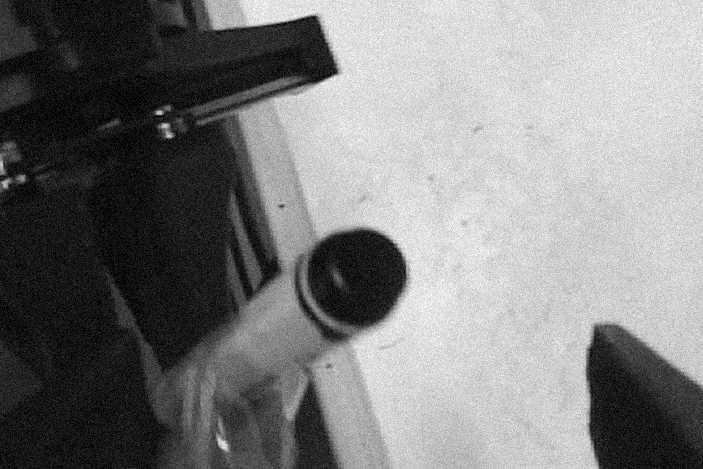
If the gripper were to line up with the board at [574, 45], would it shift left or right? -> Right
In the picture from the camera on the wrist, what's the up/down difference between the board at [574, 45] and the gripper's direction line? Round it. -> 1 cm up
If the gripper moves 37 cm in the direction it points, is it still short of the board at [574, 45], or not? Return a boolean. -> False
